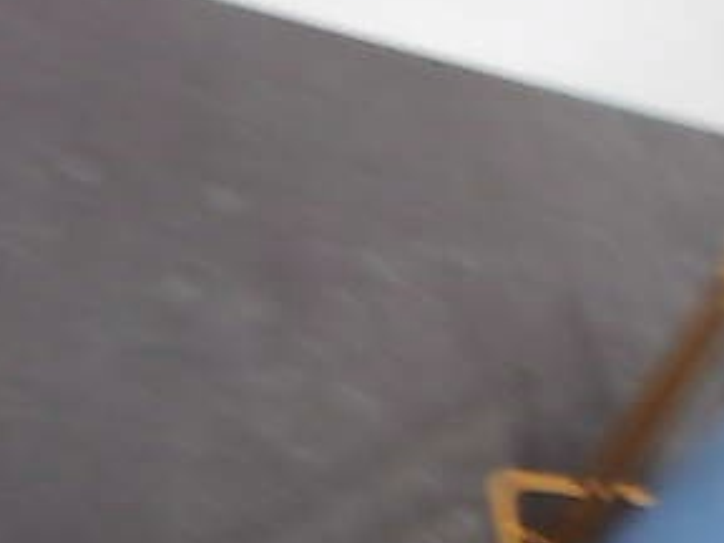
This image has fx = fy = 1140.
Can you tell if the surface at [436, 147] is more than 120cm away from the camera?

nope

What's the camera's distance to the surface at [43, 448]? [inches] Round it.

16in

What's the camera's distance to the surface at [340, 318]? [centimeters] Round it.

52cm

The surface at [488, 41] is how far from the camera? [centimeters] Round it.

74cm

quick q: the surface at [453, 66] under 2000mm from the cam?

yep

